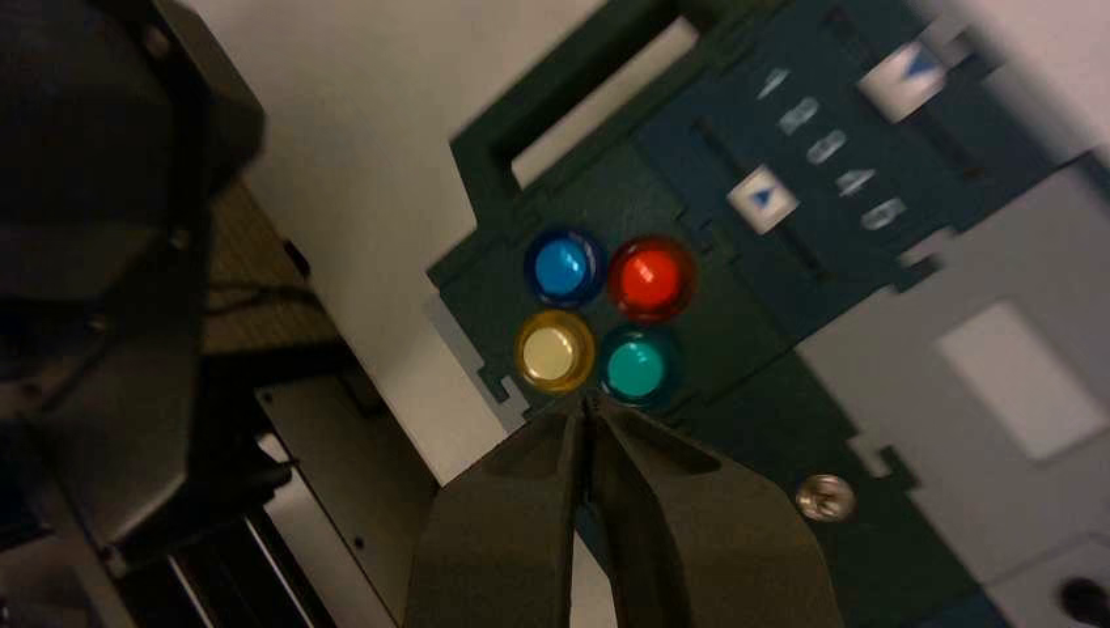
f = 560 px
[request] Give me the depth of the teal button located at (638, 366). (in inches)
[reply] 8.0 inches.
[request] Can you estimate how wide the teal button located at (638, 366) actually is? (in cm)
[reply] 2.1 centimetres.
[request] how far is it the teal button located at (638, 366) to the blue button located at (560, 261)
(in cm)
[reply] 5.0 centimetres.
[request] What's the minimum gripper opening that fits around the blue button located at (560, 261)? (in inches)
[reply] 0.8 inches.
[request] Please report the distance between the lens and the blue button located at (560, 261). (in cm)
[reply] 21.3 centimetres.
